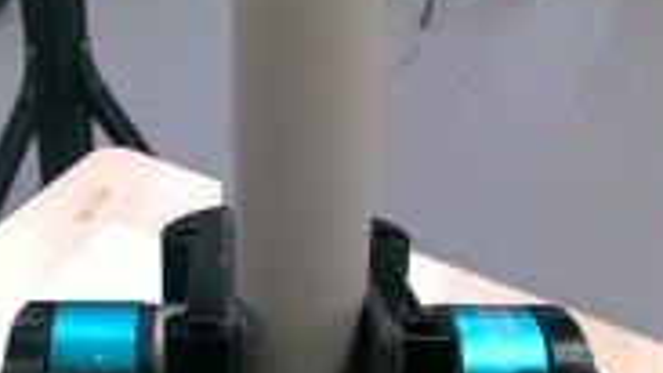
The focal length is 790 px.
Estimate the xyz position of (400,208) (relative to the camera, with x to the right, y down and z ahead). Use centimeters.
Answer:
(13.8, 4.9, 171.2)

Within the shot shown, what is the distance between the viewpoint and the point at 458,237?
5.420ft

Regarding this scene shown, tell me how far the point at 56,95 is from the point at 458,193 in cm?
90.6

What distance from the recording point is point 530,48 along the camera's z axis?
8.067 ft

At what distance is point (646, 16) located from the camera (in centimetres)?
276.9

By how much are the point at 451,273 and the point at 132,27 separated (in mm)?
1876

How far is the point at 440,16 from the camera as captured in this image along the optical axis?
2597 millimetres

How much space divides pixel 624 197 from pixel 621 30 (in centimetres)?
97.3

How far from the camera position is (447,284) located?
53.1 centimetres

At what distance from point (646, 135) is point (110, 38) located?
1.41 m

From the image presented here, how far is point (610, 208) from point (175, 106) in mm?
1006

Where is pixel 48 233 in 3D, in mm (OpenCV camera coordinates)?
(-194, 32, 517)

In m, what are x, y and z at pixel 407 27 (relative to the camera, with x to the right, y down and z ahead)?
(0.219, -0.481, 2.501)

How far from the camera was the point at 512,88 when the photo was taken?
222.5cm

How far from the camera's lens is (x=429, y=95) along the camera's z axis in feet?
7.04

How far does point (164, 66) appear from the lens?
2.05 meters

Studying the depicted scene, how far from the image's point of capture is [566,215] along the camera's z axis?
1.77 metres
